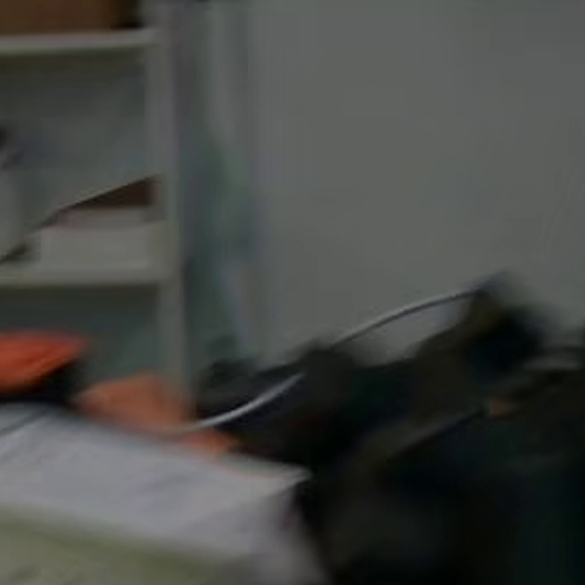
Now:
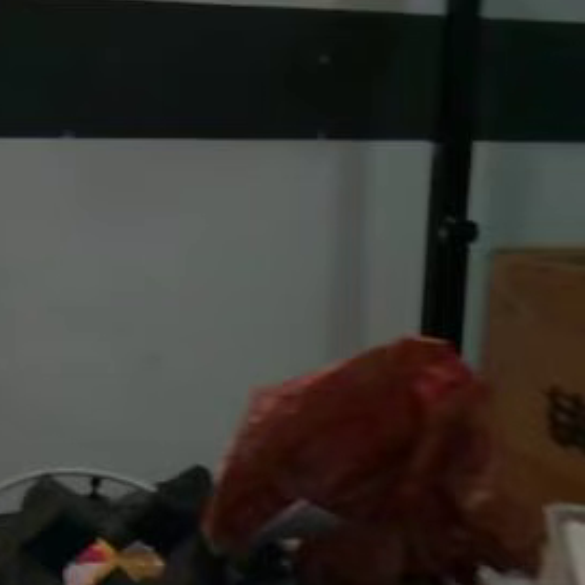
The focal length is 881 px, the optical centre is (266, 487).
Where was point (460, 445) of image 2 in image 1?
out of view
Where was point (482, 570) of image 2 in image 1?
out of view
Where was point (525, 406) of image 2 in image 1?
out of view
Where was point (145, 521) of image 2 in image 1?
out of view
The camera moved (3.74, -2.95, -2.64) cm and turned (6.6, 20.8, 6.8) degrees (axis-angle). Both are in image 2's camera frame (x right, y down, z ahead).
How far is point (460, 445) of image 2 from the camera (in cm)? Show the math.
Same point in image 1: out of view, so can't triangulate
Estimated depth ≈ 27.7 cm
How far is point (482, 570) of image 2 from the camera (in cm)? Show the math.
Same point in image 1: out of view, so can't triangulate
Estimated depth ≈ 28.6 cm
